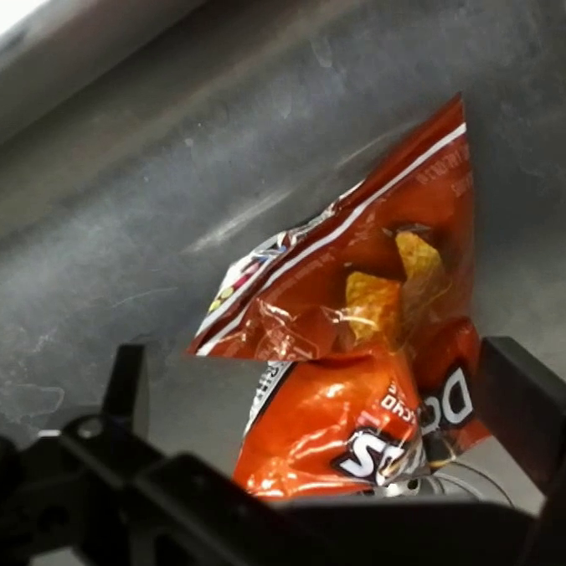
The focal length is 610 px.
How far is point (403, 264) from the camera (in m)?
0.198
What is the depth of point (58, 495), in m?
0.106
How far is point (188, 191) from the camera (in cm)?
25.6
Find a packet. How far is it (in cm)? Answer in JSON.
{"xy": [342, 304], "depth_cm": 19.7}
